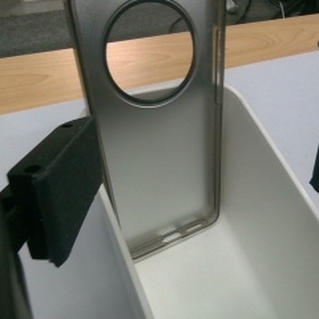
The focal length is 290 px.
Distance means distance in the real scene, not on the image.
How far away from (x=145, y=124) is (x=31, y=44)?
50.31 inches

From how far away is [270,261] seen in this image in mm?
180

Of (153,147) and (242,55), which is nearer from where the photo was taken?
(153,147)

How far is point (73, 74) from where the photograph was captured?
1.072 feet

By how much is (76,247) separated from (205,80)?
143 mm

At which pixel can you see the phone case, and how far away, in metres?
(157, 125), 0.169 metres

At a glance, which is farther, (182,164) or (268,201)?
(182,164)

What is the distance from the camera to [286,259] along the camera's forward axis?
164 millimetres

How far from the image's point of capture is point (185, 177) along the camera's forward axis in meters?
0.20

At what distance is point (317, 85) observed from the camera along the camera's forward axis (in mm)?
331

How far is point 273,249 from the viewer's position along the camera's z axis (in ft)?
0.57

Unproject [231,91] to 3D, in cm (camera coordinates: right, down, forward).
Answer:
(4.5, -4.2, 17.4)

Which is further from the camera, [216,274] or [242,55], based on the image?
[242,55]

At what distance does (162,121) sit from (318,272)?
117 millimetres

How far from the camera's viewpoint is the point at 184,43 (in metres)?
0.38

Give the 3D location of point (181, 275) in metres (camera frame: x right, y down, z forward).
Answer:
(0.016, 0.082, 0.202)

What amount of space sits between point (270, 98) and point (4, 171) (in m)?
0.27

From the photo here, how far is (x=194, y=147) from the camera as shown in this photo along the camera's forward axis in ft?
0.62
